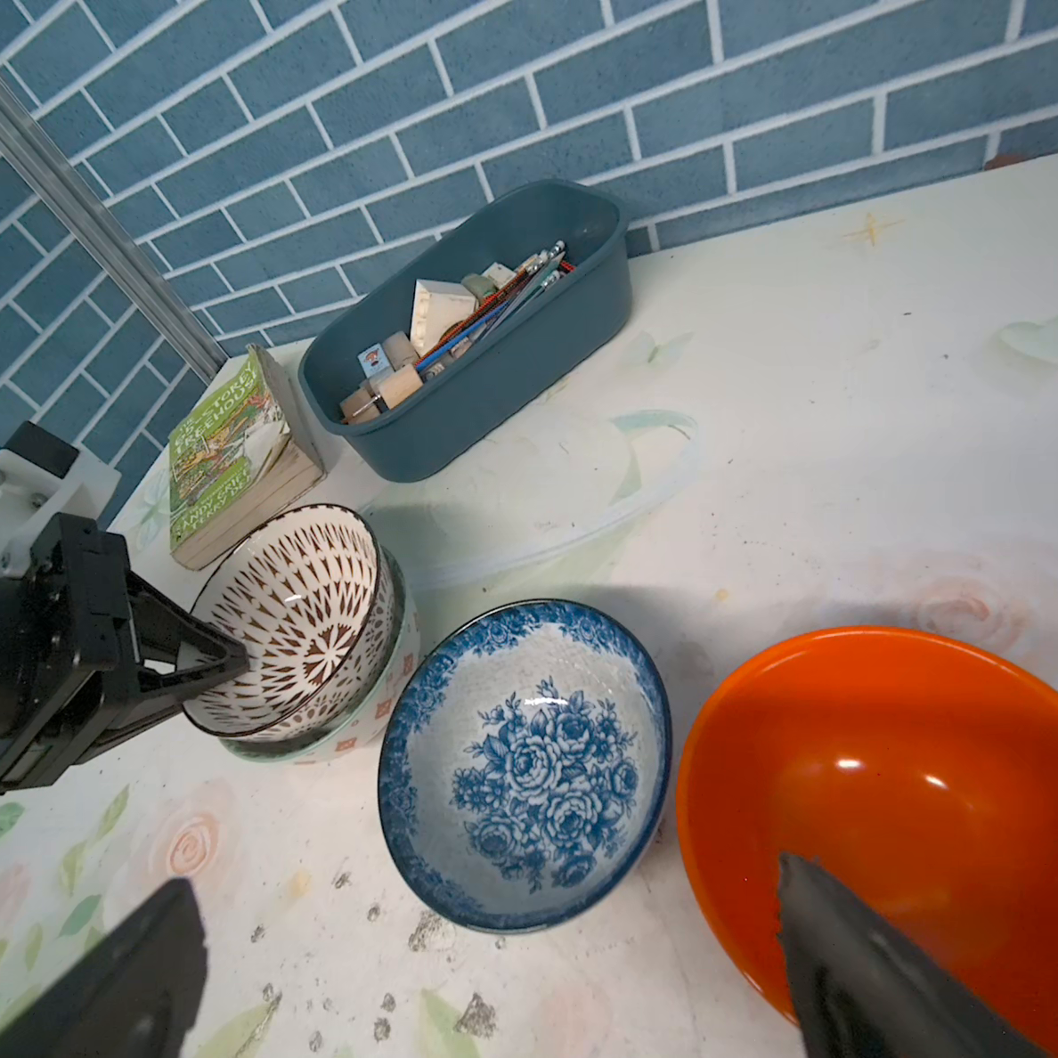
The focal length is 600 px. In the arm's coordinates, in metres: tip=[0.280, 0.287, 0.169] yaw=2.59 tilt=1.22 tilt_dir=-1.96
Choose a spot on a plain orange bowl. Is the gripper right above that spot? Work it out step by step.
Plain orange bowl: at (882, 751)
Spot straight below the gripper: (680, 1018)
Offset right in the image ≈ 0.087 m
Offset up in the image ≈ 0.064 m
Image right, in the arm's axes = (cos(yaw), sin(yaw)) = (cos(2.59), sin(2.59)) = (-0.852, 0.524)
Image up, in the arm's axes = (-sin(yaw), cos(yaw)) = (-0.524, -0.852)
Move = offset right × image right + offset up × image up = 0.087 × (-0.852, 0.524) + 0.064 × (-0.524, -0.852) = (-0.108, -0.009) m
Goal = tip + move = (0.280, 0.287) + (-0.108, -0.009) = (0.172, 0.278) m
Length of the move = √((-0.108)² + (-0.009)²) = 0.108 m
Lined up (within 0.02 m)? 0.108 ≥ 0.02, so no
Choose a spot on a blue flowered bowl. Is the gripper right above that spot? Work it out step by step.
Blue flowered bowl: at (525, 754)
Spot straight below the gripper: (680, 1018)
Offset right in the image ≈ -0.045 m
Offset up in the image ≈ 0.091 m
Image right, in the arm's axes = (cos(yaw), sin(yaw)) = (cos(2.59), sin(2.59)) = (-0.852, 0.524)
Image up, in the arm's axes = (-sin(yaw), cos(yaw)) = (-0.524, -0.852)
Move = offset right × image right + offset up × image up = -0.045 × (-0.852, 0.524) + 0.091 × (-0.524, -0.852) = (-0.009, -0.101) m
Goal = tip + move = (0.280, 0.287) + (-0.009, -0.101) = (0.271, 0.186) m
Length of the move = √((-0.009)² + (-0.101)²) = 0.101 m
Lined up (within 0.02 m)? 0.101 ≥ 0.02, so no
